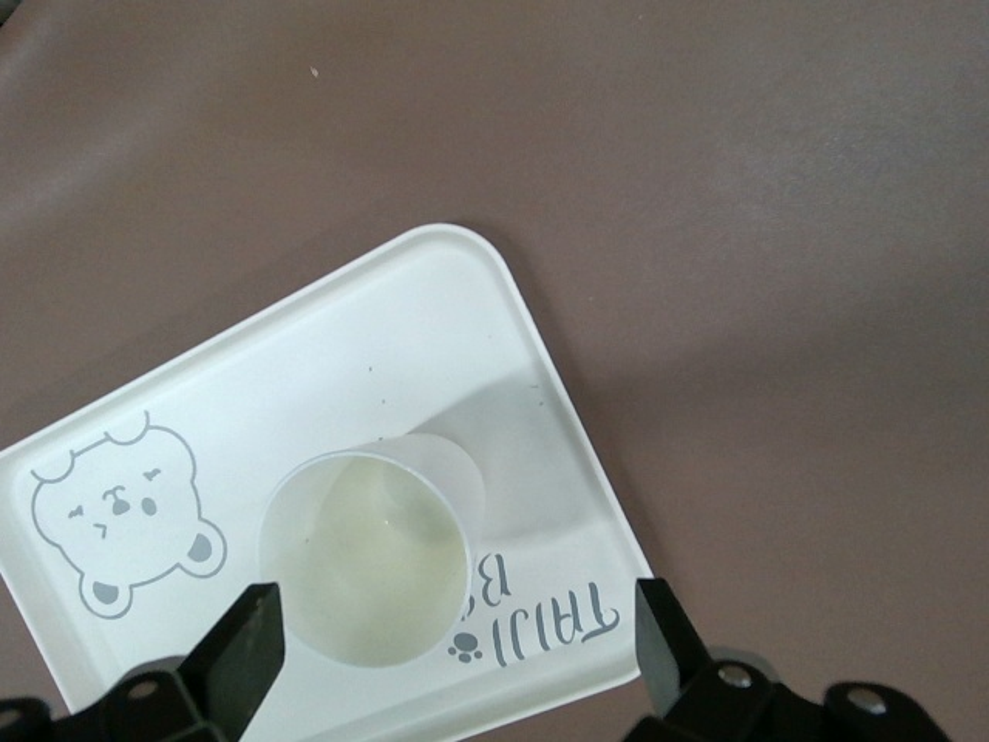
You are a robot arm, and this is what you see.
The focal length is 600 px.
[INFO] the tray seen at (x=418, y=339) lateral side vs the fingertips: left
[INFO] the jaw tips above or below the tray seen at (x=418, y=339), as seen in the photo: below
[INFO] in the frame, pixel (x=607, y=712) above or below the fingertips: below
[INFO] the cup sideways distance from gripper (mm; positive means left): 45
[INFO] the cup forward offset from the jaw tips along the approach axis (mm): 106
